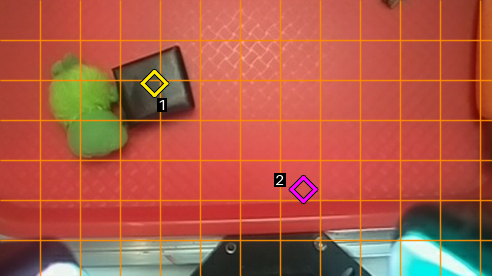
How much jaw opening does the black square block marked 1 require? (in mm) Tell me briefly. Probably around 51 mm.
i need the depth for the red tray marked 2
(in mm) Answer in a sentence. The camera is 304 mm from the red tray marked 2.
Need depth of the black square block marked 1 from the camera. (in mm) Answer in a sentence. The depth is 294 mm.
